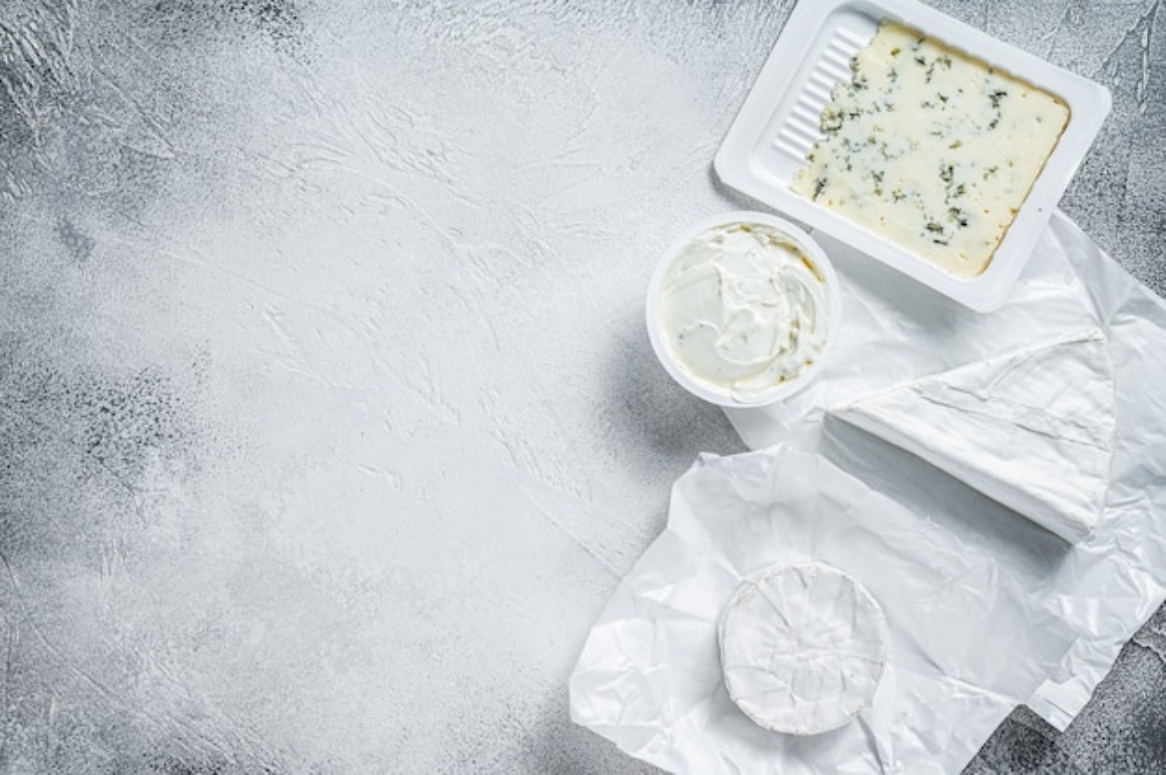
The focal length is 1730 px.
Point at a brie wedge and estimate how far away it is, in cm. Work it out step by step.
Location: (1014, 427)
Edges: (835, 408), (1111, 442)
Apparent size = √((1111 − 835)² + (442 − 408)²) = 278 px
Real size ≈ 13.7 cm
Distance = focal length × real size ÷ apparent size = 1730 × 13.7 ÷ 278 = 85.3 cm
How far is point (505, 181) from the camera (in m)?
0.899
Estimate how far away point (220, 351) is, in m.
0.897
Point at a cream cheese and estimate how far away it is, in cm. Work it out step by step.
Location: (744, 310)
Edges: (688, 243), (801, 373)
Apparent size = √((801 − 688)² + (373 − 243)²) = 172 px
Real size ≈ 8.5 cm
Distance = focal length × real size ÷ apparent size = 1730 × 8.5 ÷ 172 = 85.5 cm
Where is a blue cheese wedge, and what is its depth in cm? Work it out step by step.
Location: (932, 149)
Edges: (824, 127), (1040, 168)
Apparent size = √((1040 − 824)² + (168 − 127)²) = 220 px
Real size ≈ 11.2 cm
Distance = focal length × real size ÷ apparent size = 1730 × 11.2 ÷ 220 = 88.1 cm
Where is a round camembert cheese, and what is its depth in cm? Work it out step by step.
Location: (801, 649)
Edges: (796, 733), (809, 565)
Apparent size = √((809 − 796)² + (733 − 565)²) = 169 px
Real size ≈ 8.2 cm
Distance = focal length × real size ÷ apparent size = 1730 × 8.2 ÷ 169 = 83.9 cm
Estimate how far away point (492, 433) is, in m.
0.891
